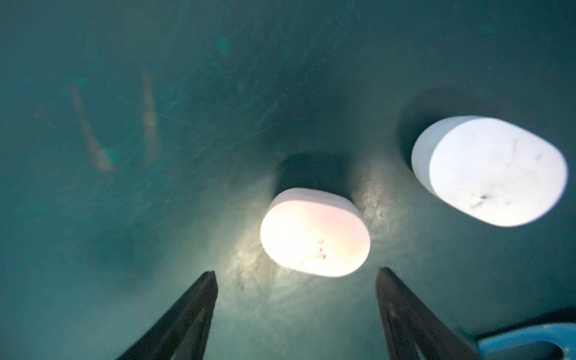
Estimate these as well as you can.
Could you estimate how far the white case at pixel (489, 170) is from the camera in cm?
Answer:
about 9.1 centimetres
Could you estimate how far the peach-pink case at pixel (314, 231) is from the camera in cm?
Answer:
about 10.6 centimetres
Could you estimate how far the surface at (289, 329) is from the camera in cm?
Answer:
about 15.7 centimetres
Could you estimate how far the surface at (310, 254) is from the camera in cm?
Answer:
about 10.9 centimetres
